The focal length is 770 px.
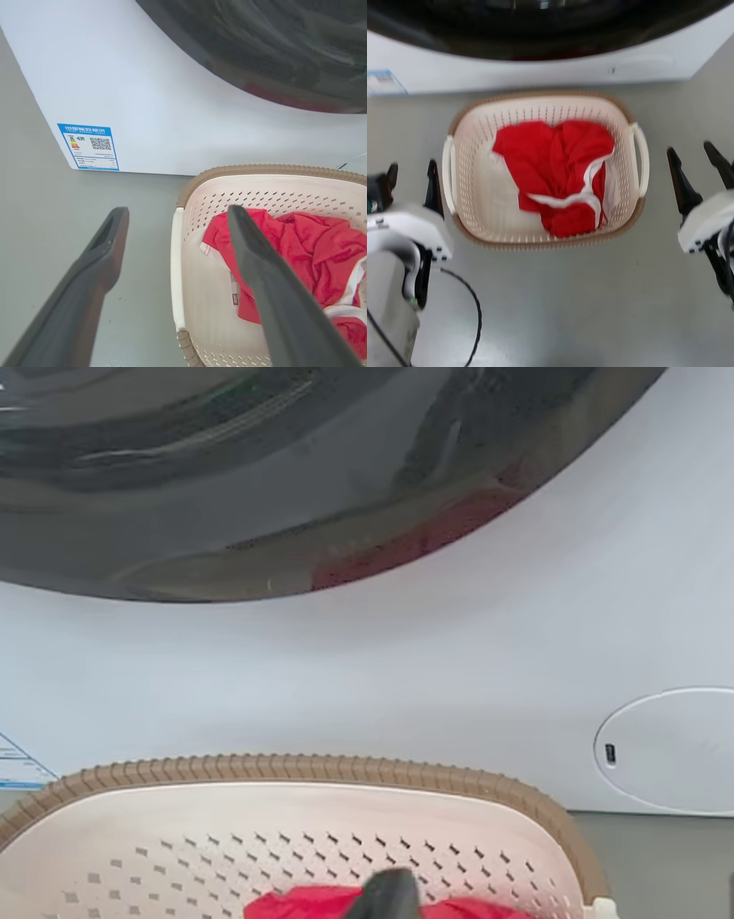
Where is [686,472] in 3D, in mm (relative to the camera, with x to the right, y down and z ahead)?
(113, -62, 276)

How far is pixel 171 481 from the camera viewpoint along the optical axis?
11.09 inches

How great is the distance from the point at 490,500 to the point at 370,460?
0.039 meters

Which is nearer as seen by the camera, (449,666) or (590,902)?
(590,902)

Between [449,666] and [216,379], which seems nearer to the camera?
[216,379]

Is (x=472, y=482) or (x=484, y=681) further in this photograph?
(x=484, y=681)

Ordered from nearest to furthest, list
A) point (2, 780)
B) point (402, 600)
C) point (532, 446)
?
point (532, 446) < point (402, 600) < point (2, 780)

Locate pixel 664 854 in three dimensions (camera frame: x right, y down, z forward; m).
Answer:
(0.170, 0.119, 0.416)

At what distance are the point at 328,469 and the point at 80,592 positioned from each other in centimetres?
11.8

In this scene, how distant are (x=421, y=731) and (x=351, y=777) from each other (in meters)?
0.100

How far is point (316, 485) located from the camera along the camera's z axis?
0.268 metres

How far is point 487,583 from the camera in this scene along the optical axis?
336mm

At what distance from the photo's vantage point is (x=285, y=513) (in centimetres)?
27.8

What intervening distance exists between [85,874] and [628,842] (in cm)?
28.8

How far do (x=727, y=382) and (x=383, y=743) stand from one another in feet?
0.833

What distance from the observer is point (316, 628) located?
379 mm

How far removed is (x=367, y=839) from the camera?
36.0 cm

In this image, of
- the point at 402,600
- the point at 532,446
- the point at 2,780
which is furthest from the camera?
the point at 2,780

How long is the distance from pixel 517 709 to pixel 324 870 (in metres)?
0.127

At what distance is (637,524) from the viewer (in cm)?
29.6

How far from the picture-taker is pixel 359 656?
0.388 m

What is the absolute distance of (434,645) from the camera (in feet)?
1.215

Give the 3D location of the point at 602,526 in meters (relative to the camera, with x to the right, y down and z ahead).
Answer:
(0.090, -0.046, 0.302)
